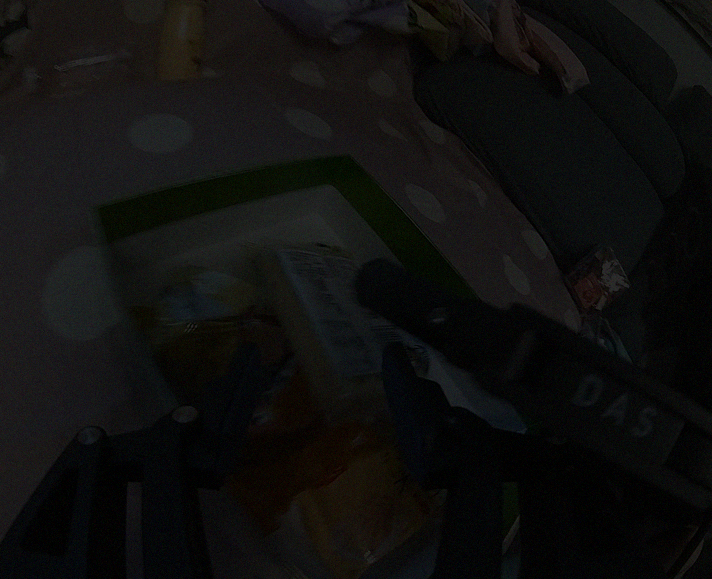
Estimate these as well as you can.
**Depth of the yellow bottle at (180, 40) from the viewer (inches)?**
11.8 inches.

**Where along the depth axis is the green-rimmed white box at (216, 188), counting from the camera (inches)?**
7.3 inches.

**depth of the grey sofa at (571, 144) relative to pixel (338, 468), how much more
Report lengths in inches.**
16.7 inches.

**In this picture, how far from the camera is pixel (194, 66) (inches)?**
13.1 inches.

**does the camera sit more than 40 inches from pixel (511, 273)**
No.

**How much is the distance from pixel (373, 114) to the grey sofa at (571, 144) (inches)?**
17.5 inches.

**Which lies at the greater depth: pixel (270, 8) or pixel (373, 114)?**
Pixel (373, 114).

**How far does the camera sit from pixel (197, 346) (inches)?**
5.8 inches.

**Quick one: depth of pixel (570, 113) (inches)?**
22.2 inches.

